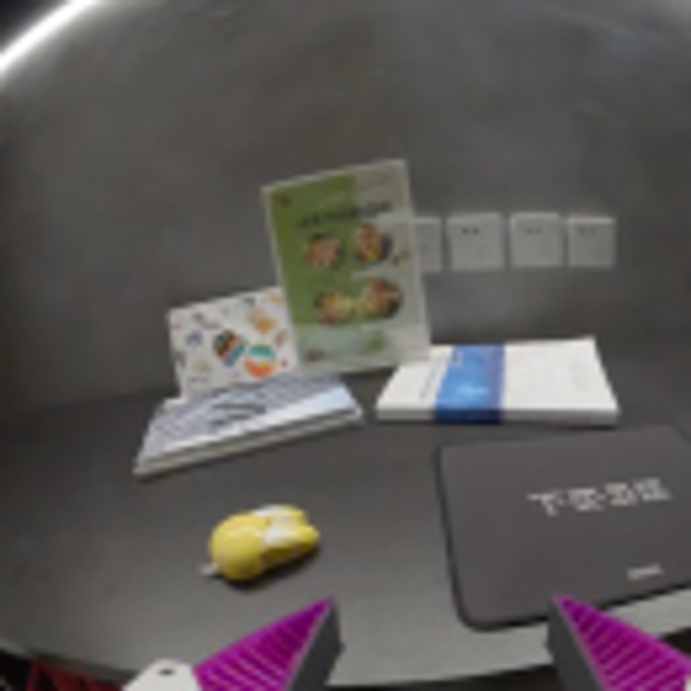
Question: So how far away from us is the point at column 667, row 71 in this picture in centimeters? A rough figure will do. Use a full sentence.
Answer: The camera's distance to the point at column 667, row 71 comes out to 60 cm.

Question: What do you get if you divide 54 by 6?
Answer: Dividing 54 by 6 gives 9.

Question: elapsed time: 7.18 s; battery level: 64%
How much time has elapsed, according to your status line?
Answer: 7.18 s

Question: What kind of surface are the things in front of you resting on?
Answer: A dark grey tabletop

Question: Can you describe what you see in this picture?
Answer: A yellow computer mouse, a dark mouse pad, some books or booklets and an upright green and white sign are on a table against a grey wall with white wall plates.

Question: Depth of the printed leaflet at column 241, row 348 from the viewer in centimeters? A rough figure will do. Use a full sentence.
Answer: The printed leaflet at column 241, row 348 sits 78 cm from the camera.

